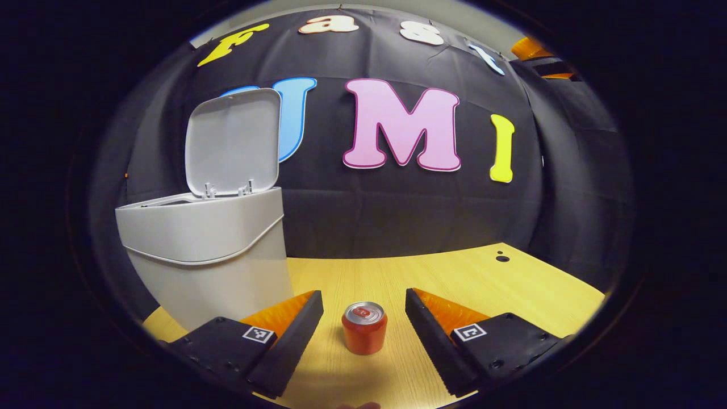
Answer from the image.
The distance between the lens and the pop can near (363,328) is 174 millimetres.
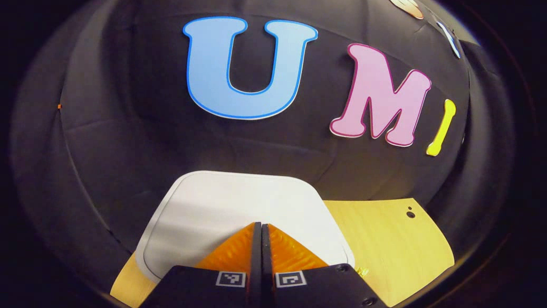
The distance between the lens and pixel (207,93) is 366 millimetres.
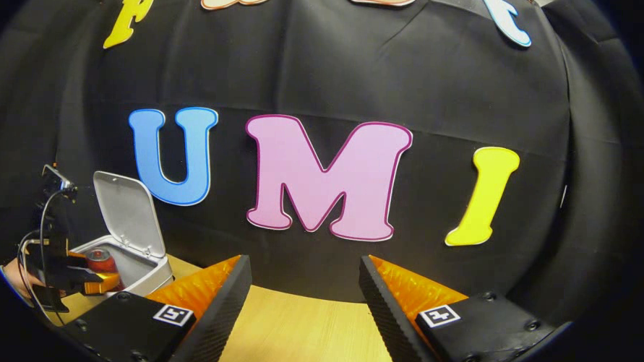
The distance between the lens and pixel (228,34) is 476 millimetres.
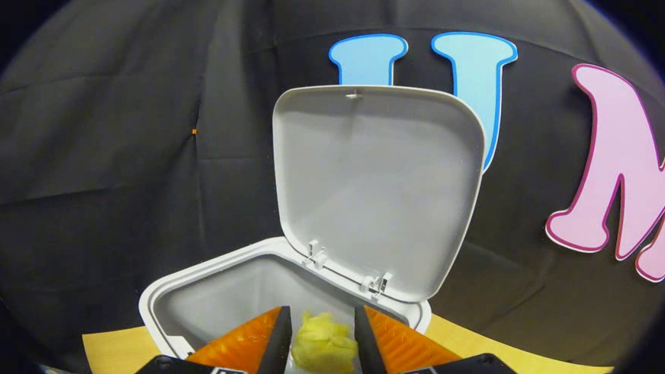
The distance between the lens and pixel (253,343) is 89 millimetres.
